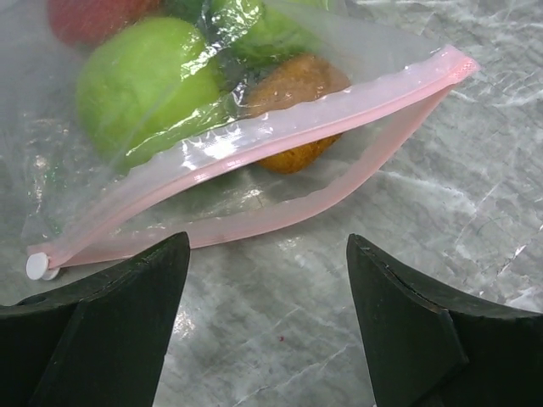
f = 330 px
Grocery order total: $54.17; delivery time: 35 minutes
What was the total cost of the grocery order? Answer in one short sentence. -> The grocery order cost $54.17 in total.
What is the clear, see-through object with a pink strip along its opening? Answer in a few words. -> A plastic zipper bag
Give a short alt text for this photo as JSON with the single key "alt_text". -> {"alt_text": "An open clear plastic bag with a pink zipper edge, holding green, red and brown items, on a grey marbled surface in front of two black gripper fingers."}
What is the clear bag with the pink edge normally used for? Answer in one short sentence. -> It is normally used to store food or other small items.
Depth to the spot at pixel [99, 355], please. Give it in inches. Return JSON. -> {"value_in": 3.1}
